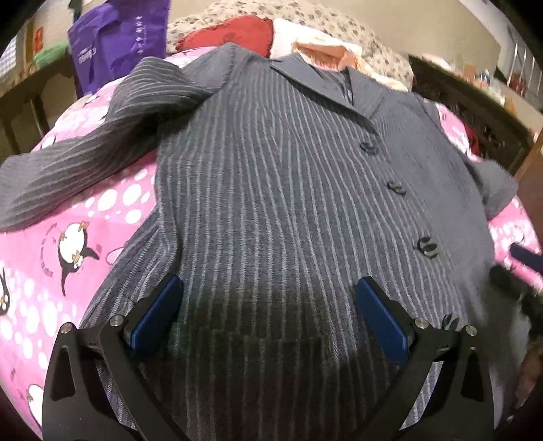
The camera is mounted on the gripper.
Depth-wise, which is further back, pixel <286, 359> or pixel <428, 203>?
pixel <428, 203>
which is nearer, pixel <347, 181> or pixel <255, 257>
pixel <255, 257>
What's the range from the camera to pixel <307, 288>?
0.111 metres
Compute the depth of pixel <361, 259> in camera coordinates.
0.125 metres
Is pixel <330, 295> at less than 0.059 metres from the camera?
no
